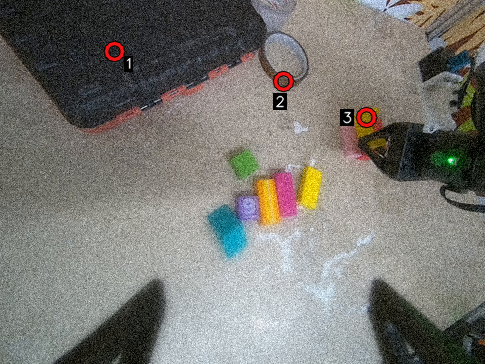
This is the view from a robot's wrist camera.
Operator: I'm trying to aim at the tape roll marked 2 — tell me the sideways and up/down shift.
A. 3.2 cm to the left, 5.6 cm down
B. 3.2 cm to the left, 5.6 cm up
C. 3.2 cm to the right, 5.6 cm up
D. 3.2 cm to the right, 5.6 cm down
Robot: C
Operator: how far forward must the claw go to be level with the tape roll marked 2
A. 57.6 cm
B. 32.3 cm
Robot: B
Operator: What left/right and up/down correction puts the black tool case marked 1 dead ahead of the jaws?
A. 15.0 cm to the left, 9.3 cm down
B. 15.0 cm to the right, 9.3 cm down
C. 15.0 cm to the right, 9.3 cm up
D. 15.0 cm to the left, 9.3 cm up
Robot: D
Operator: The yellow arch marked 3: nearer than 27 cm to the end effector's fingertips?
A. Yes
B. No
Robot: B
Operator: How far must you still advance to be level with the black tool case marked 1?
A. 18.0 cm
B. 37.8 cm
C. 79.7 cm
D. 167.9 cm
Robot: A
